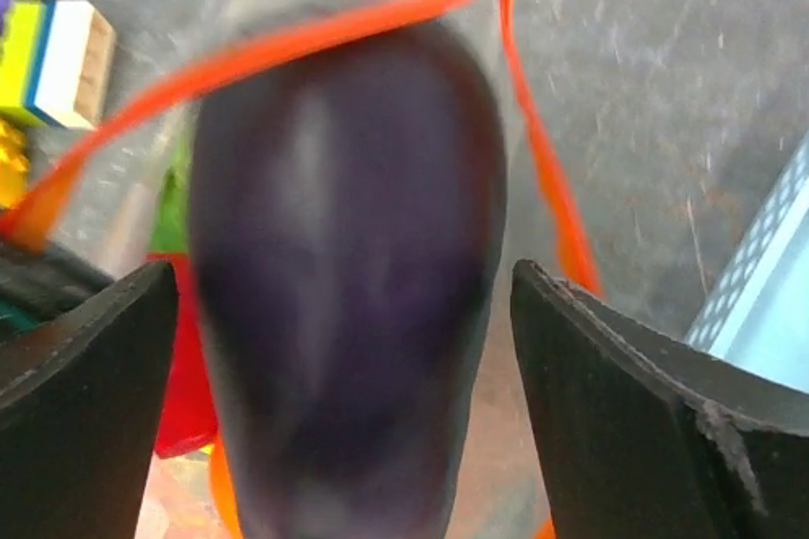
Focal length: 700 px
### Please find the distance between the eggplant located at <340, 289> and the gripper's fingertips. In centimeters, please. Format: JSON
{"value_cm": 2.2}

### Sideways adjustment for the basket located at <787, 208> in centimeters? Format: JSON Positive means left.
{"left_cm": -17.6}

### What advance is still needed to bring the fingertips level with the basket located at <787, 208> in centimeters? Format: JSON
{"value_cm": 9.0}

